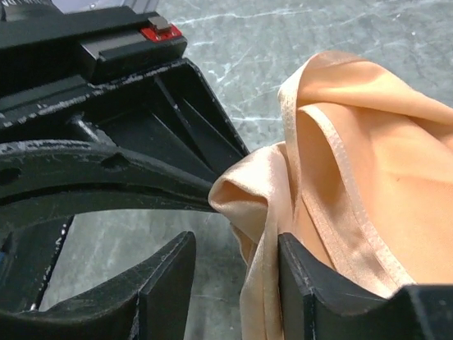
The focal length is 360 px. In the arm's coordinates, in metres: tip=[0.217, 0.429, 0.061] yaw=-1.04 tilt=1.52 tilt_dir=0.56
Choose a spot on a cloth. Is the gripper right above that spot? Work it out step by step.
Cloth: pixel (372, 184)
Where the gripper would land: (276, 285)
Gap right in the image ≈ 0.059 m
Gap up in the image ≈ 0.033 m
Image right, in the arm's axes = (cos(yaw), sin(yaw)) = (cos(-1.04), sin(-1.04)) = (0.506, -0.862)
Image up, in the arm's axes = (-sin(yaw), cos(yaw)) = (0.862, 0.506)
Move = gap right × image right + gap up × image up = 0.059 × (0.506, -0.862) + 0.033 × (0.862, 0.506) = (0.058, -0.034) m
New position = tip + move = (0.217, 0.429) + (0.058, -0.034) = (0.275, 0.395) m
Distance to move = √(0.058² + (-0.034)²) = 0.067 m
Lined up (within 0.02 m)? 0.067 ≥ 0.02, so no
